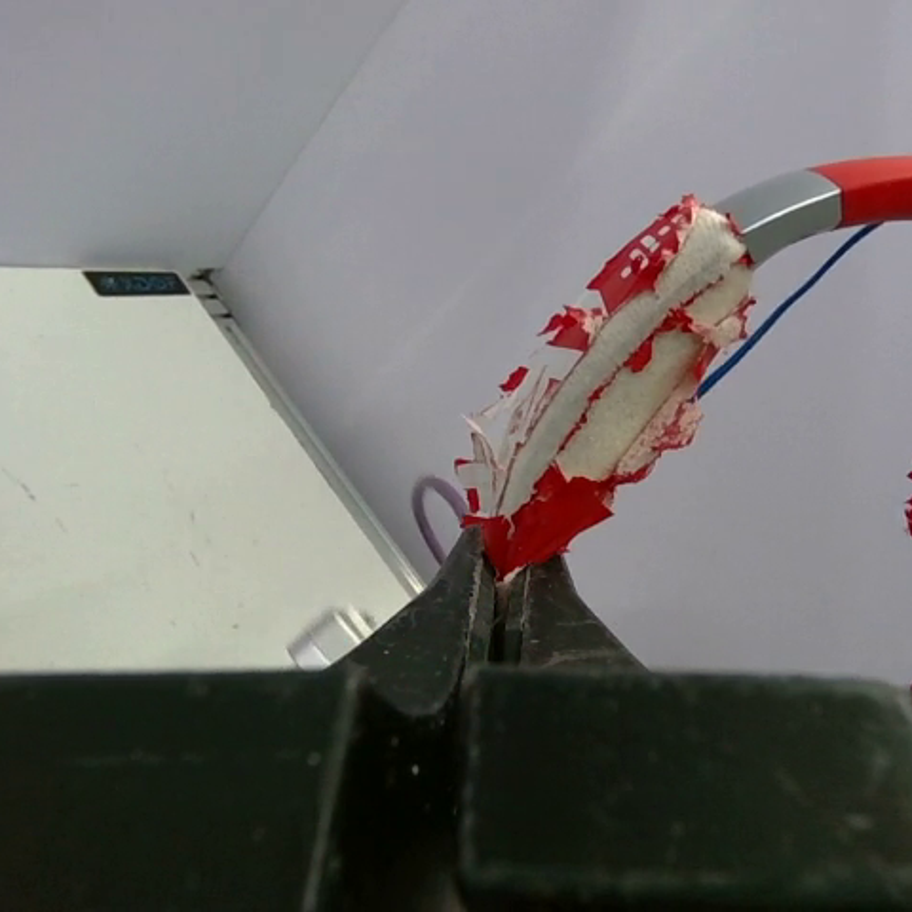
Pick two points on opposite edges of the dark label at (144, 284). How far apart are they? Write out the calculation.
Real size ≈ 9.7 cm
Opposite edges: (92, 284), (183, 284)
Size in the image = 183 - 92 = 91 px
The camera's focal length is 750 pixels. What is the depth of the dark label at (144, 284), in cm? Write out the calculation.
Depth = focal length * real size / size in the image = 750 * 9.7 / 91 = 79.9 cm
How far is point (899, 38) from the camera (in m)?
0.564
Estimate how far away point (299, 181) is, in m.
0.820
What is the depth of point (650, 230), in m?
0.108
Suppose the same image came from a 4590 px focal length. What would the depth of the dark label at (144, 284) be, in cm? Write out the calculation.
Depth = focal length * real size / size in the image = 4590 * 9.7 / 91 = 489.3 cm
